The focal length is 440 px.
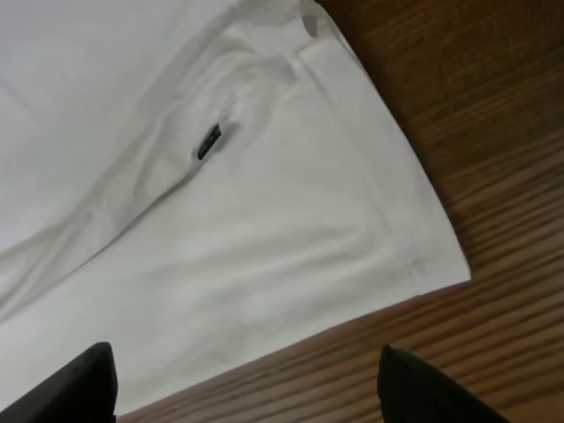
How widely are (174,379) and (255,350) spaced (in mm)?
54

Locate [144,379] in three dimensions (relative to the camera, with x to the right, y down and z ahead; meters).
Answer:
(-0.082, 0.099, 0.255)

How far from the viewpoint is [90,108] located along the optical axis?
0.225 meters

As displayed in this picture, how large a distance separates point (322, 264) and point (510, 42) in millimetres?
130

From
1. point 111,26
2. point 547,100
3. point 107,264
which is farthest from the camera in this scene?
point 107,264

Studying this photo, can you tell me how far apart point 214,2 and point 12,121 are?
132mm

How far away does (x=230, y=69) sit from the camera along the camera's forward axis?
21.0 cm

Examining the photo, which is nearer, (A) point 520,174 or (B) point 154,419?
(A) point 520,174

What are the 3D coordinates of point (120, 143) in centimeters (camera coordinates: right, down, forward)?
(-8.6, -3.6, 22.7)

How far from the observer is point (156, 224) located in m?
0.233

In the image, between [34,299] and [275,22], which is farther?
[34,299]

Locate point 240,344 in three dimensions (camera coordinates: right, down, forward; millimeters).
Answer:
(-23, 73, 240)

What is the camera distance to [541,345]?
0.215 metres

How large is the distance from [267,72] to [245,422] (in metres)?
0.192

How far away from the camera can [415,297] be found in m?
0.220

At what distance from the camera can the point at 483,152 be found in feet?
0.661

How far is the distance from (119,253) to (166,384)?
0.082 m

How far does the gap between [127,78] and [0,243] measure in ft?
0.423

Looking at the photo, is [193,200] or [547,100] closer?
[547,100]

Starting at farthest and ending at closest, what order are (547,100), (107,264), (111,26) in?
(107,264), (111,26), (547,100)

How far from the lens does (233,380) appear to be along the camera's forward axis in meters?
0.246

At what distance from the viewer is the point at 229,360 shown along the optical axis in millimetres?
243

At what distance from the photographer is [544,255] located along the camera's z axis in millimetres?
207
